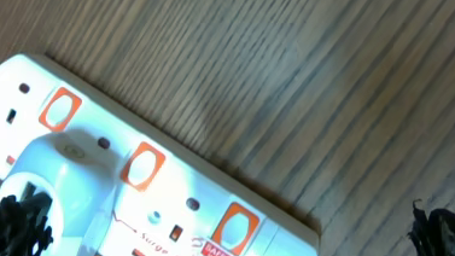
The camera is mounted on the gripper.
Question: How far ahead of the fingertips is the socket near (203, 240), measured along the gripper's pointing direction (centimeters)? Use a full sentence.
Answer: Projected onto the approach axis, the distance from the fingertips to the socket near (203, 240) comes to 6.7 cm.

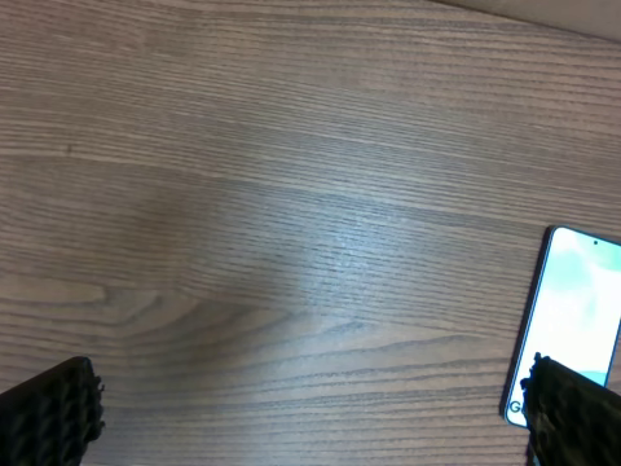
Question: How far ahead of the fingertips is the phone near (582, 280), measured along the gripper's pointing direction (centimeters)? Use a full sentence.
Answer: Projected onto the approach axis, the distance from the fingertips to the phone near (582, 280) comes to 20.7 cm.

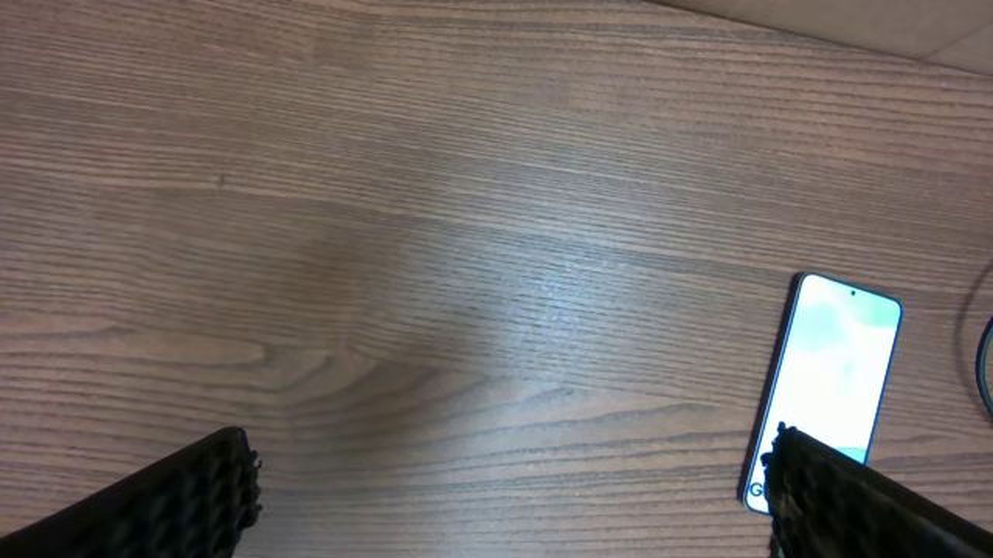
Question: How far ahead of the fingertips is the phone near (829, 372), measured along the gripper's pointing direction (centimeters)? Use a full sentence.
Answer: Projected onto the approach axis, the distance from the fingertips to the phone near (829, 372) comes to 19.5 cm.

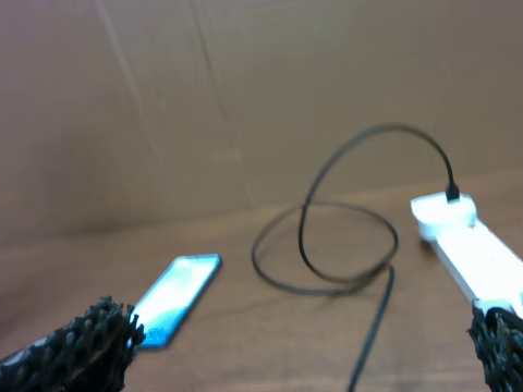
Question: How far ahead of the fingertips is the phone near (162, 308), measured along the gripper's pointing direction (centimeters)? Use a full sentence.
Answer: Projected onto the approach axis, the distance from the fingertips to the phone near (162, 308) comes to 25.2 cm.

